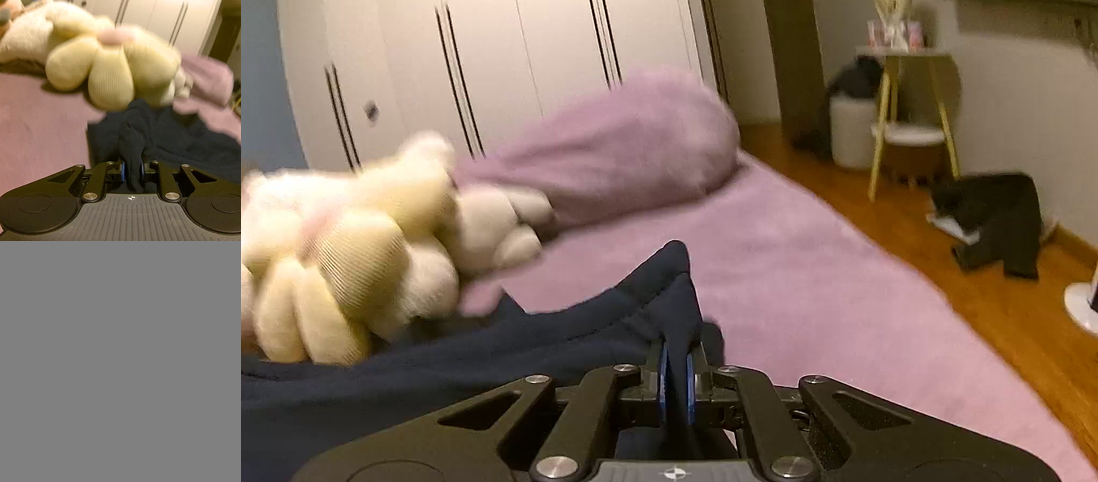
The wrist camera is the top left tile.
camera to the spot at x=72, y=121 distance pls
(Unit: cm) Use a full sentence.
From where the picture was taken, the spot at x=72, y=121 is about 34.8cm away.

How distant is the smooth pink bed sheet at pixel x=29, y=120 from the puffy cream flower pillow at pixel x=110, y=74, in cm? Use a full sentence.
A string stretched from the puffy cream flower pillow at pixel x=110, y=74 to the smooth pink bed sheet at pixel x=29, y=120 would measure 26.1cm.

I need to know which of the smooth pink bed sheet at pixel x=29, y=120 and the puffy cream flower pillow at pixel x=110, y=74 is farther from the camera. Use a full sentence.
Comparing how far the smooth pink bed sheet at pixel x=29, y=120 and the puffy cream flower pillow at pixel x=110, y=74 are from the camera, the farther is the puffy cream flower pillow.

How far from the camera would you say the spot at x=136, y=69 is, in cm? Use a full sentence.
The camera sees the spot at x=136, y=69 at a depth of 38.4cm.

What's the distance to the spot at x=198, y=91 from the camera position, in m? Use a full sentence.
Seen from the camera, the spot at x=198, y=91 lies at a depth of 0.635m.

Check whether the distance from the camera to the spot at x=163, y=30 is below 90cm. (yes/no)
No

